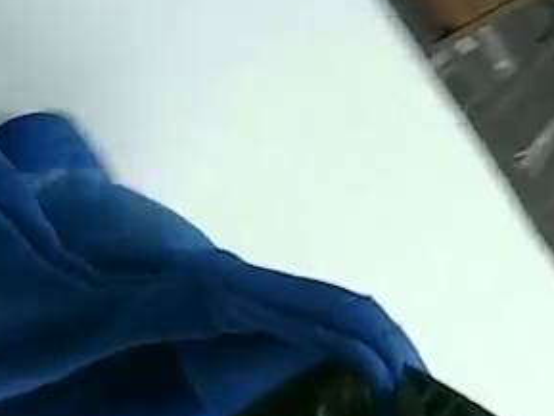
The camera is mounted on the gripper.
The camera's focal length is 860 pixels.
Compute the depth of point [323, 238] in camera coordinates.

15.4 inches

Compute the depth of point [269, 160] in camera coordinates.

15.2 inches

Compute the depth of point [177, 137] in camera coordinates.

14.5 inches

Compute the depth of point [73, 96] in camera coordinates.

13.9 inches

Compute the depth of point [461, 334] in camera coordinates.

16.4 inches

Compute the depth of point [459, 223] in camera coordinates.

16.9 inches

